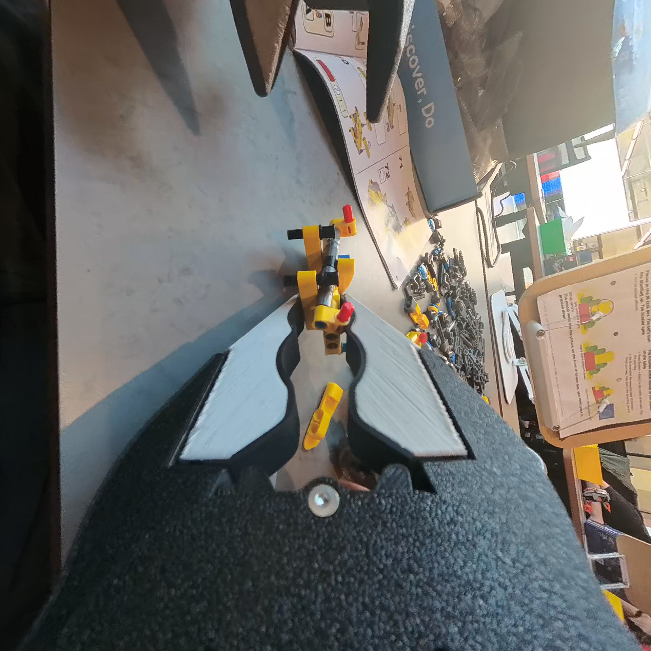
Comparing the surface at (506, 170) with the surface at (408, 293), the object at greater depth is the surface at (506, 170).
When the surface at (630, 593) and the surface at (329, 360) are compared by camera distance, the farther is the surface at (630, 593).
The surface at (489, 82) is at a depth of 29 cm.
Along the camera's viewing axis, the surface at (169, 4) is 12 cm out.
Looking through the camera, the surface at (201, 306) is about 12 cm away.
